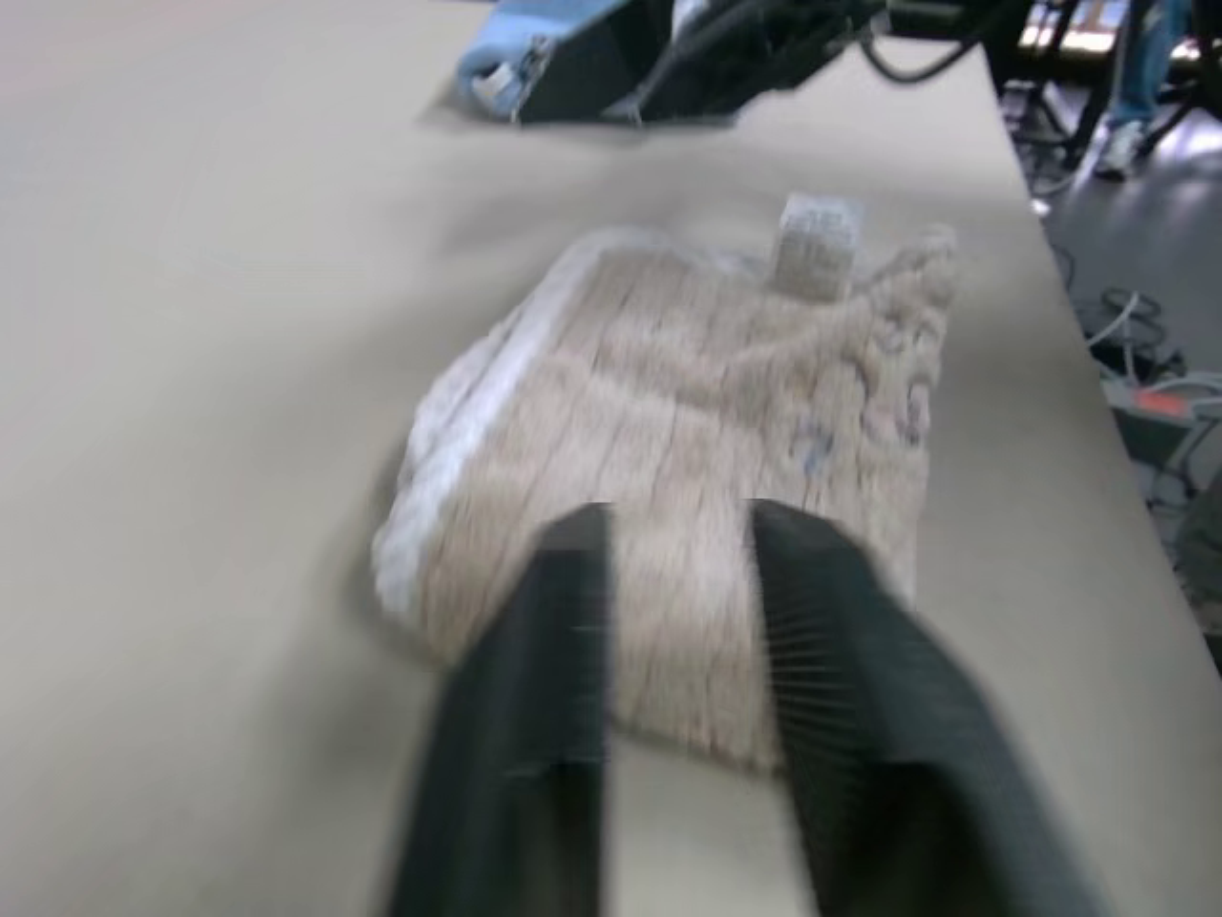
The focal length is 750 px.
Q: Measure the width of the small white tag at pixel column 818, row 243 from the image. Report lengths in mm.
A: It's about 24 millimeters across.
